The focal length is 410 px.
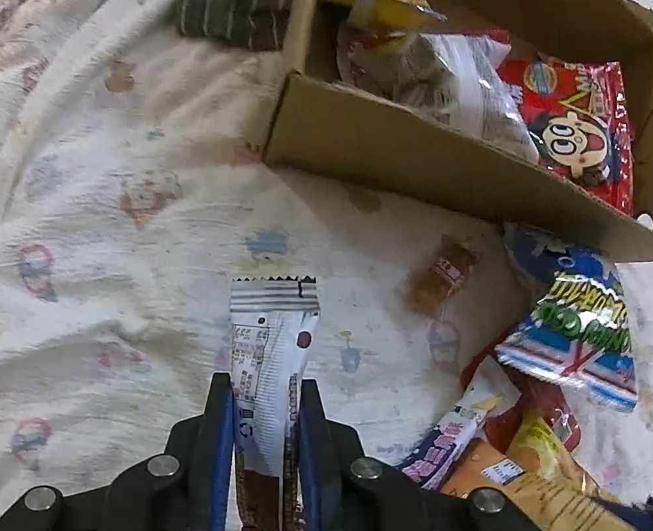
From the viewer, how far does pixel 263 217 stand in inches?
7.34

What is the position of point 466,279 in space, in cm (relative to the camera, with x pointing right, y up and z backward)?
(7.2, -0.6, -19.9)

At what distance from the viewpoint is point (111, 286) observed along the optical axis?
0.520 ft

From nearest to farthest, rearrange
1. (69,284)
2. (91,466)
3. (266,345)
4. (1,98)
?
(266,345)
(91,466)
(69,284)
(1,98)

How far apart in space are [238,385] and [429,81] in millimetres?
161

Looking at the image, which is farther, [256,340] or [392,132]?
[392,132]

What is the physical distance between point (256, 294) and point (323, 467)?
0.175 ft

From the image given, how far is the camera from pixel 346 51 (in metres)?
0.216

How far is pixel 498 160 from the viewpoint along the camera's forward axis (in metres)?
0.146

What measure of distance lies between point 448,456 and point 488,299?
0.090 metres

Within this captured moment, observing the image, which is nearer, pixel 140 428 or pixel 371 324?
pixel 140 428

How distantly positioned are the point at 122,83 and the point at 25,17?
0.106m

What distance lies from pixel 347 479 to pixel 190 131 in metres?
0.183

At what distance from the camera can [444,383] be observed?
0.192m

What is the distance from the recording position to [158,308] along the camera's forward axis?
0.160 m

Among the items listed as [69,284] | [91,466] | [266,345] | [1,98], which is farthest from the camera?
[1,98]

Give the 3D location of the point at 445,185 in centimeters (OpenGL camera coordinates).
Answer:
(5.9, 3.9, -19.1)

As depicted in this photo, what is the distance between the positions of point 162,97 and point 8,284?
0.134m

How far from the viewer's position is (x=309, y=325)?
0.107 m

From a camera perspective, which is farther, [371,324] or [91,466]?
[371,324]

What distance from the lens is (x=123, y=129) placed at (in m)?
0.194

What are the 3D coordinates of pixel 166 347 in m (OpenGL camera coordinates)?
(-0.066, -0.034, -0.157)

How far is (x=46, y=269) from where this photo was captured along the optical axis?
0.154 m
